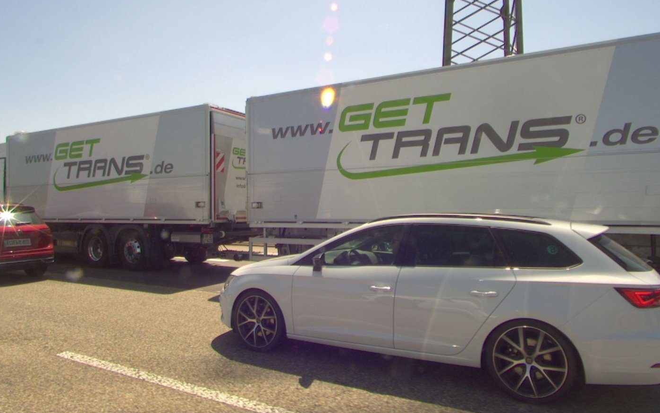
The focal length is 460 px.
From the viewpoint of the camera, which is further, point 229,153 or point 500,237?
point 229,153

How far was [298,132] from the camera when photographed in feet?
28.3

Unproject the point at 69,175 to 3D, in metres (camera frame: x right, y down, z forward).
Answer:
(-6.99, -0.81, 12.11)

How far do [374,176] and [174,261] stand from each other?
7.68 meters

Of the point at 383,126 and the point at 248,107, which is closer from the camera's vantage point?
the point at 383,126

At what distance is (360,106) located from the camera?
8.13 m

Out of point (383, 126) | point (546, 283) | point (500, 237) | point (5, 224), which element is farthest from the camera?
point (5, 224)

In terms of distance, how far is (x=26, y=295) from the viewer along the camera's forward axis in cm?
786

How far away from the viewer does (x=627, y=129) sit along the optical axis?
6.31 m

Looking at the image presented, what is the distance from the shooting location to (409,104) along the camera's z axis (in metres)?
7.73

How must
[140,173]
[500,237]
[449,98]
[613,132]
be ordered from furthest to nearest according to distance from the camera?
[140,173] > [449,98] > [613,132] > [500,237]

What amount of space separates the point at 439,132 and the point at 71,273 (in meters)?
8.75

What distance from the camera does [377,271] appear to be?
14.1 ft

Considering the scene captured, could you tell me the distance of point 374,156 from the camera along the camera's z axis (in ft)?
26.2

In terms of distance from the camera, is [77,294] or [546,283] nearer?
[546,283]

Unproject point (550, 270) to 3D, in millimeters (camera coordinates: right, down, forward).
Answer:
(1737, 486, 3749)

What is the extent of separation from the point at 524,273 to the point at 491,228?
46 cm

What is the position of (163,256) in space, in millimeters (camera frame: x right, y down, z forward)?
(-4044, 1164, 11038)

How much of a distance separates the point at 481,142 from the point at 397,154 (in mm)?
1321

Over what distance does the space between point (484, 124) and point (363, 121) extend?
202cm

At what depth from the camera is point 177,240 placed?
1062 cm

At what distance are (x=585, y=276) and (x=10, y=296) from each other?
336 inches

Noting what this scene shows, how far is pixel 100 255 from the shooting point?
11.9 m
